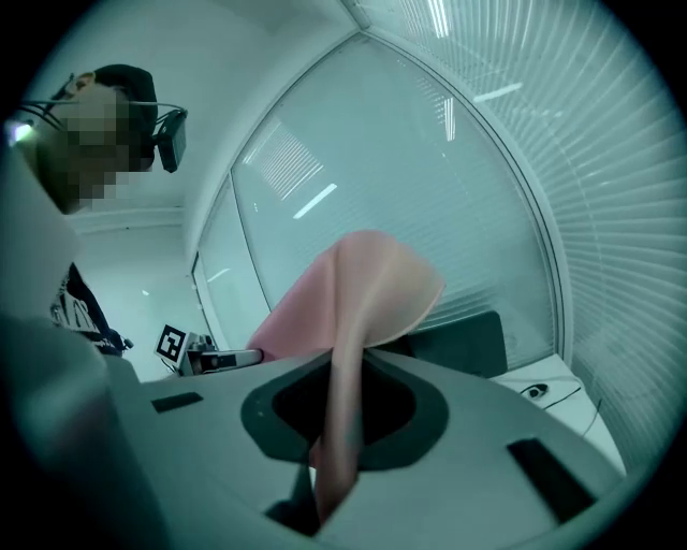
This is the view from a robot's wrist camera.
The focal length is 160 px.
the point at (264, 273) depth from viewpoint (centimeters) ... 89.6
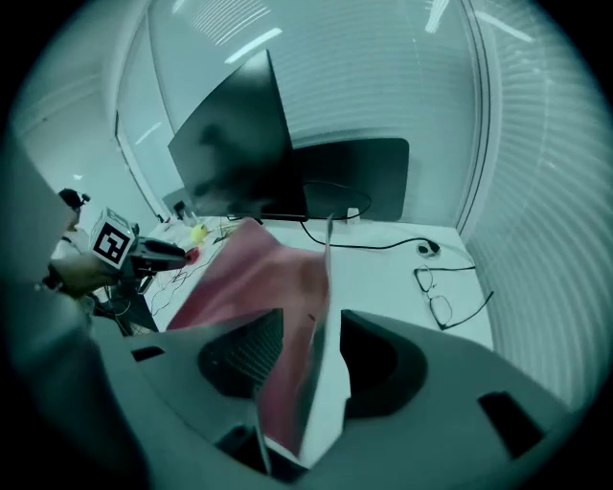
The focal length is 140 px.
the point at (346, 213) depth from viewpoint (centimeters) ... 54.1
